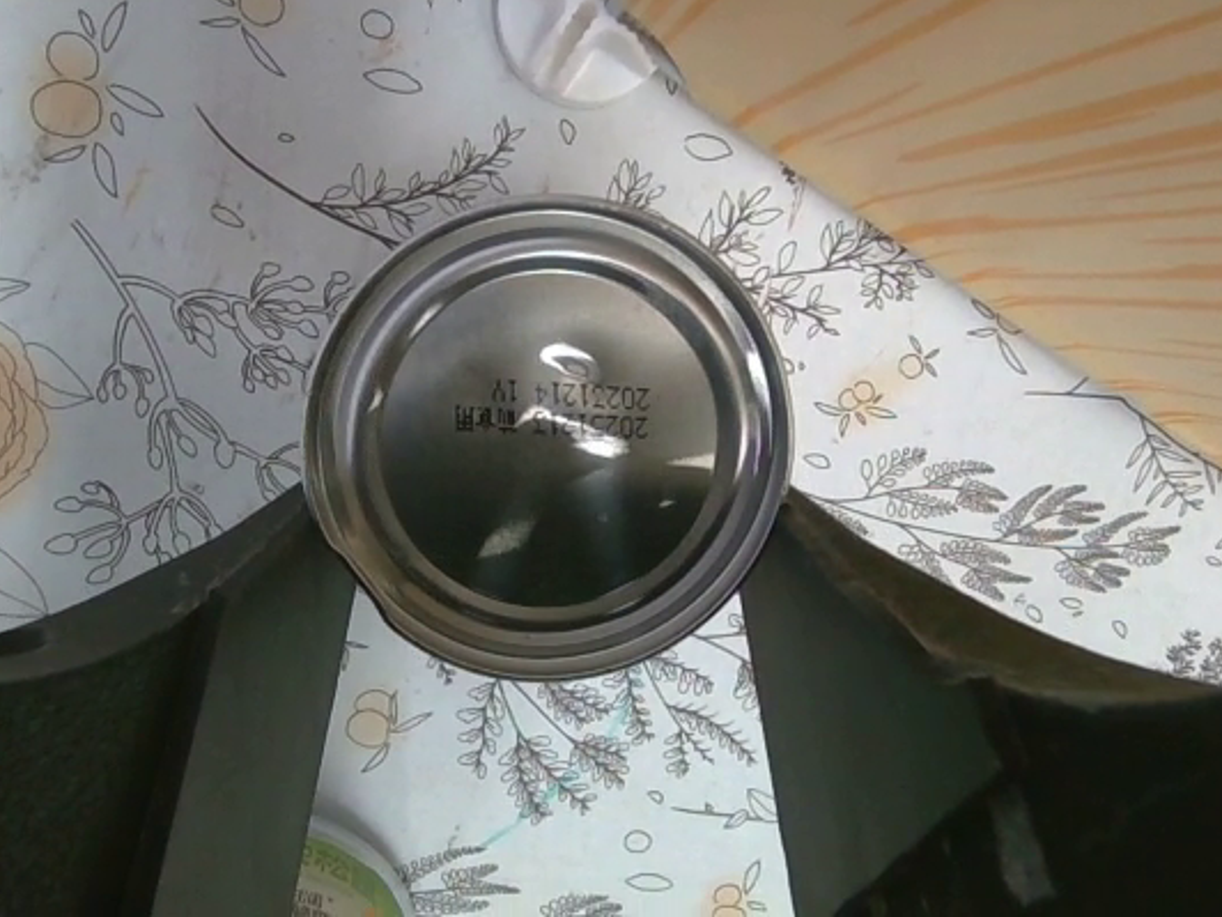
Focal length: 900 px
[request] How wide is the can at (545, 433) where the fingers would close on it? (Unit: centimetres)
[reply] Approximately 6.3 cm.
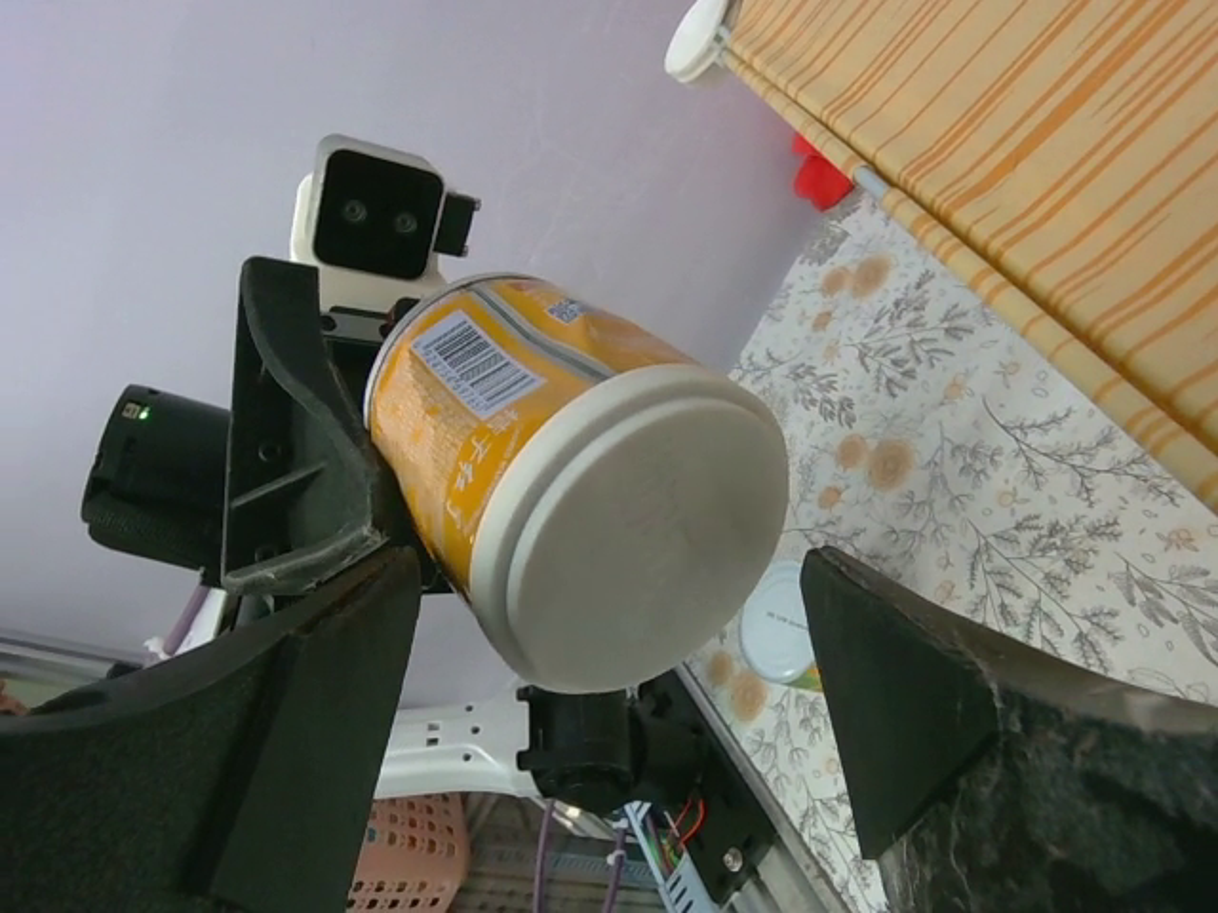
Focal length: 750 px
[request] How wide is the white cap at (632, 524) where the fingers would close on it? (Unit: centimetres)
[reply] Approximately 6.3 cm.
